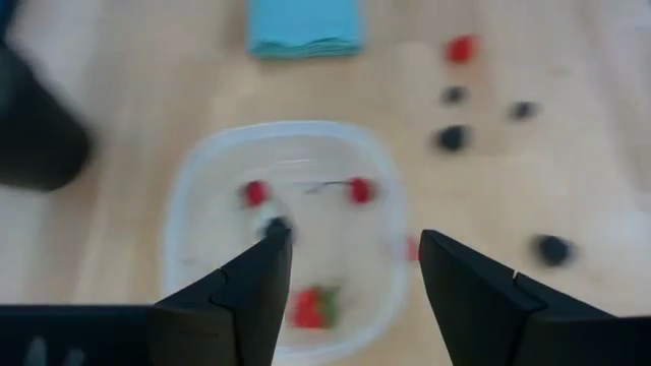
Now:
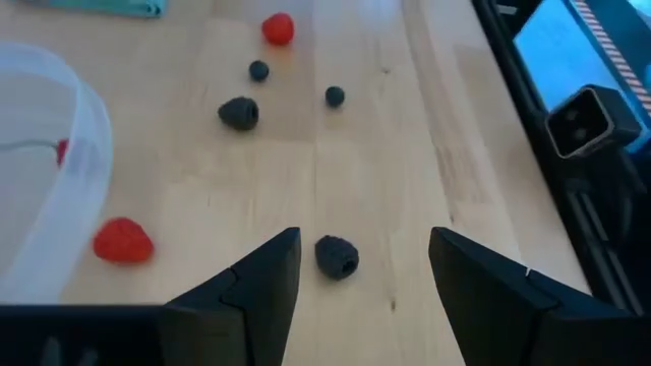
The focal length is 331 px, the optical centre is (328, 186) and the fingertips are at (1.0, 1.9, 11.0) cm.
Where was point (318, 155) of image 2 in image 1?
[519, 165]
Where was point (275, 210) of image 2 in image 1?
[491, 216]
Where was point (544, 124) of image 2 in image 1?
out of view
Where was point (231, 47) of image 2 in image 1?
[422, 73]
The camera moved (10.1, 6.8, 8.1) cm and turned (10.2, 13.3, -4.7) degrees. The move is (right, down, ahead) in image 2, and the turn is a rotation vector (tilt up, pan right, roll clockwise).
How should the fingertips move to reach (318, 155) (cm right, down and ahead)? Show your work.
Match in image 1: (519, 165)
Lens distortion: small
With the camera's turn undone = (519, 165) rotated by (-10.2, -13.3, 4.7) degrees = (427, 235)
Disparity in x = 427 - 318 = 109 px
Pixels from centre = 427 - 328 = 99 px
Depth = (focal length * move right - pixels from centre * move ahead) / disparity = (331 * 10.1 - 99 * 8.1) / 109 = (3343.1 - 801.9) / 109 = 2541.2 / 109 = 23.3 cm
Right of the camera = (x - centre x) * depth / focal length = (318 - 328) * 23.3 / 331 = -0.7 cm
Down from the camera = (y - centre y) * depth / focal length = (155 - 186) * 23.3 / 331 = -2.2 cm
From the fingertips = (right, down, depth) - fingertips = (-0.7, -2.2, 23.3) - (1.0, 1.9, 11.0) = (-1.7, -4.1, 12.3) cm
Between the fingers? no
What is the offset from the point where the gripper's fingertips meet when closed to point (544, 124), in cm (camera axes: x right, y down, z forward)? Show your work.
Match in image 1: out of view, so can't triangulate
Depth: about 27.3 cm
Right of the camera: about 18.1 cm
Down from the camera: about -5.2 cm
From the fingertips = (right, down, depth) - fingertips = (18.1, -5.2, 27.3) - (1.0, 1.9, 11.0) = (17.1, -7.1, 16.3) cm
Between the fingers? no
